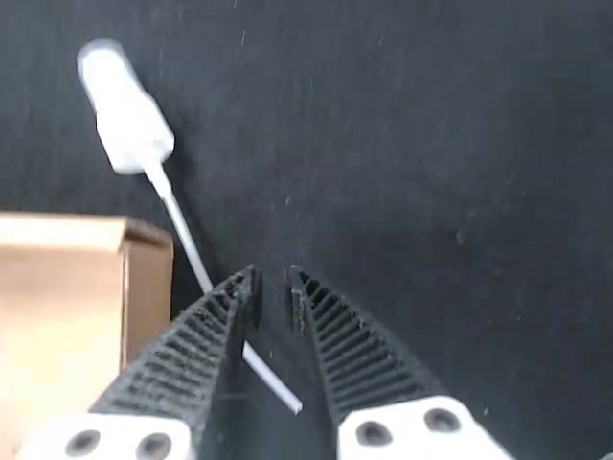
Query: Tell me how far into the scene the point at (92, 204) sits, measured from the camera.
a: 8.9 cm b: 18.0 cm c: 2.2 cm d: 4.4 cm
Result: b
Query: Tell me how far into the scene the point at (65, 310) sits, measured from the camera.
a: 17.0 cm b: 24.4 cm
Result: a
Query: Tell me how far into the scene the point at (559, 135) sits, measured from the camera.
a: 18.0 cm b: 8.6 cm
Result: a
Query: Tell me how far into the scene the point at (147, 172) sits, measured from the camera.
a: 6.4 cm b: 27.7 cm c: 17.0 cm d: 10.4 cm
Result: c
Query: Tell me how far into the scene the point at (343, 256) sits, measured from the camera.
a: 43.6 cm b: 27.9 cm c: 17.9 cm
Result: c
Query: Tell me how far into the scene the point at (465, 385) sits, measured from the camera.
a: 11.8 cm b: 17.1 cm
Result: b
Query: how about the point at (165, 440), is it farther than 3 cm from the camera
a: No b: Yes
Result: b
